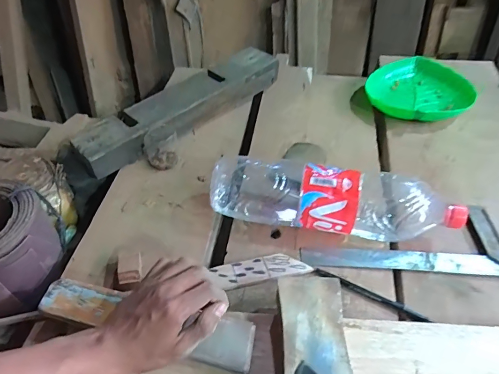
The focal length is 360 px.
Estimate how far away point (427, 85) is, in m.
0.673
